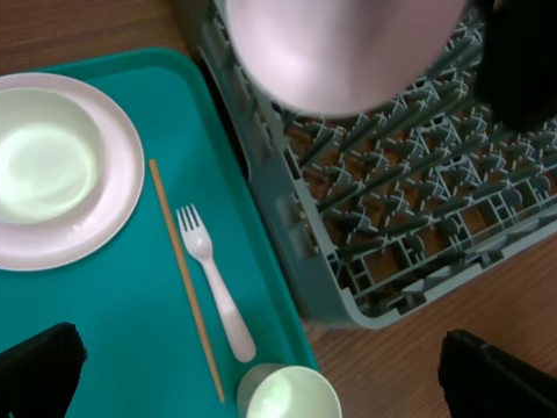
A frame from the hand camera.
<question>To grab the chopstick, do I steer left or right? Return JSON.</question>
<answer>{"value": "left"}</answer>
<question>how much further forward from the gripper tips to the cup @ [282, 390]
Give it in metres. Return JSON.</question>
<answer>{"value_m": 0.130}</answer>
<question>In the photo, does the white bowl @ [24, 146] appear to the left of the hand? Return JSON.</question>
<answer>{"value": true}</answer>
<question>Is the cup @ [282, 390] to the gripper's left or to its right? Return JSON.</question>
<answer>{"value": "right"}</answer>
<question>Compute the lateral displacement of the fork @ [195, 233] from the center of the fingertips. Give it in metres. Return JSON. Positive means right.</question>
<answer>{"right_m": -0.065}</answer>
